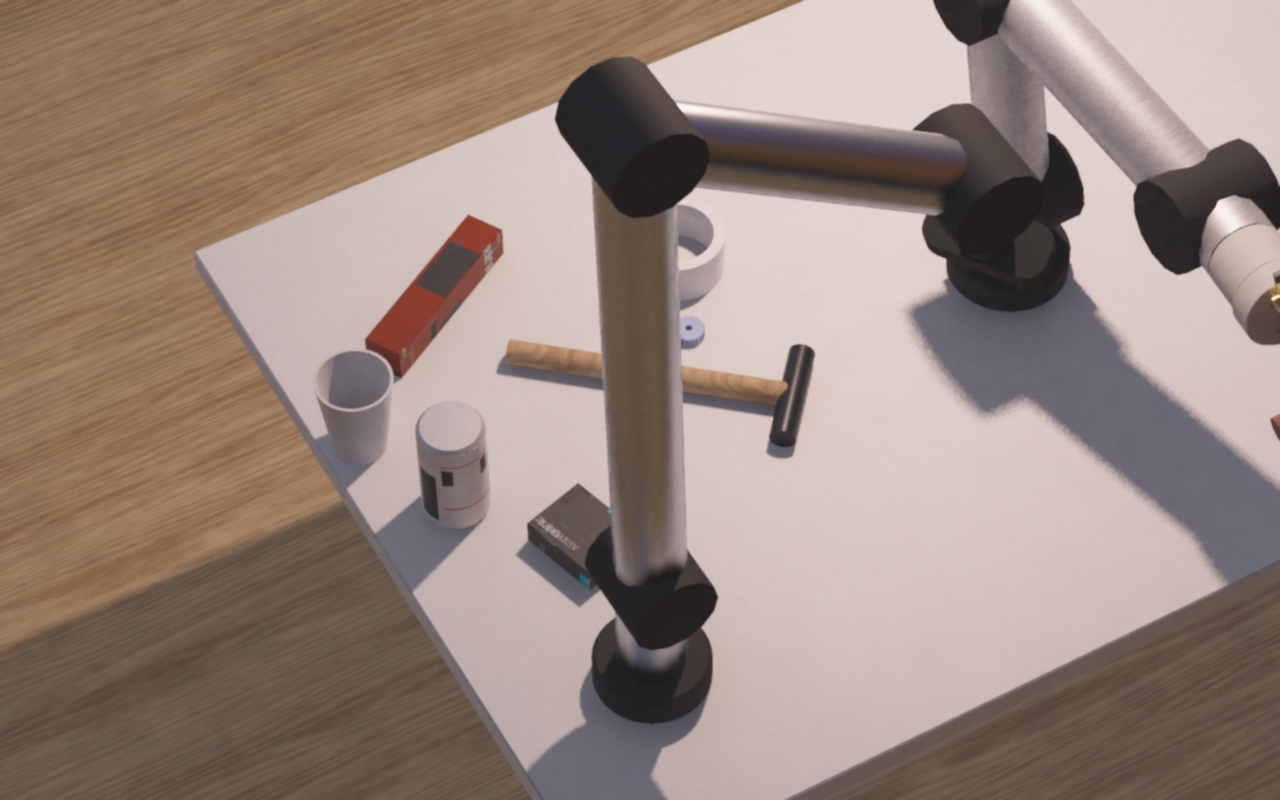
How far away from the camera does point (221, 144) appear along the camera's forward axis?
15.661ft

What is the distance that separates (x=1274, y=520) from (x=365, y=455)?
0.876 meters

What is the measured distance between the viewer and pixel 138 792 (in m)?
4.166

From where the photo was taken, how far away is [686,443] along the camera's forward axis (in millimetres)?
3624

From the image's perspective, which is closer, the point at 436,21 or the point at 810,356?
the point at 810,356

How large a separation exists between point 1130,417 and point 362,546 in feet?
3.619

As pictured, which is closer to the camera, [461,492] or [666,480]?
[666,480]

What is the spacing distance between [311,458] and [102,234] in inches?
17.93

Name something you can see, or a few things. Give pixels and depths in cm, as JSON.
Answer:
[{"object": "can", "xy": [453, 464], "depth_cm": 347.7}]

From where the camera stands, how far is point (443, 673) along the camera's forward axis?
426.2 centimetres

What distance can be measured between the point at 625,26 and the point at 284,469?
0.835m

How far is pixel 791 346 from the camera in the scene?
3.671m

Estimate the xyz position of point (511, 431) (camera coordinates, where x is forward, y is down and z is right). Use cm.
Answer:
(363.5, 3.1, -12.6)

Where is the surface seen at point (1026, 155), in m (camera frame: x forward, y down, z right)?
(3.599, -0.237, 0.374)

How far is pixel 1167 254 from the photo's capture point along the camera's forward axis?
3413 mm

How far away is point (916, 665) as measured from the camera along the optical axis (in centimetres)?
346.0

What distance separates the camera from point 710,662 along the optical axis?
342.4 centimetres

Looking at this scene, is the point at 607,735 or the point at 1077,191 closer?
the point at 607,735
